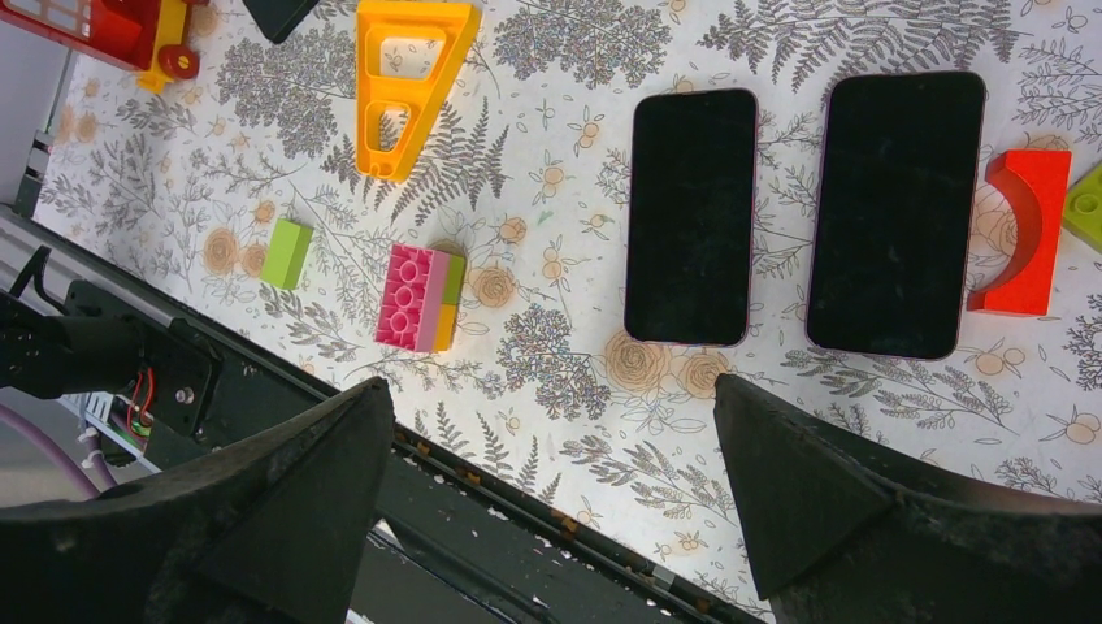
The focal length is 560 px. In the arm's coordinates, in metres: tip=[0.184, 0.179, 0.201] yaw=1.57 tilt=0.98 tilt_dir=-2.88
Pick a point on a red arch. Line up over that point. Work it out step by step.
Red arch: pixel (1027, 234)
Spot straight below the gripper: (675, 367)
Gap right in the picture ≈ 0.171 m
Gap up in the picture ≈ 0.065 m
Picture right, in the arm's axes = (cos(yaw), sin(yaw)) = (cos(1.57), sin(1.57)) = (0.001, 1.000)
Picture up, in the arm's axes = (-sin(yaw), cos(yaw)) = (-1.000, 0.001)
Move = gap right · picture right + gap up · picture up = 0.171 · (0.001, 1.000) + 0.065 · (-1.000, 0.001) = (-0.065, 0.171) m
New position = tip + move = (0.184, 0.179) + (-0.065, 0.171) = (0.119, 0.350) m
Length of the move = √((-0.065)² + 0.171²) = 0.183 m
Already lined up (within 0.02 m)? 0.183 ≥ 0.02, so no
